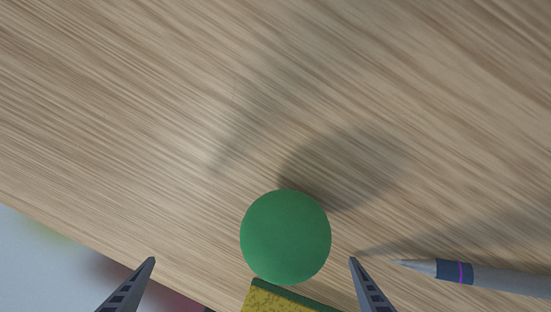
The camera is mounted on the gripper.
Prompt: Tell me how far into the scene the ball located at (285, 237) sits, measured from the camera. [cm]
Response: Approximately 9.5 cm.

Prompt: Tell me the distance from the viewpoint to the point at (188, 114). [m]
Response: Somewhere near 0.112 m.

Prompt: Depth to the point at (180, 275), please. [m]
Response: Somewhere near 0.291 m.

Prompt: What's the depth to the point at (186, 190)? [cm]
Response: About 15.7 cm.

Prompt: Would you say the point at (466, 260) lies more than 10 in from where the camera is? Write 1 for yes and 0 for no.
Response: 0

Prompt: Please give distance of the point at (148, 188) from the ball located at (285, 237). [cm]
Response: Roughly 11.6 cm.

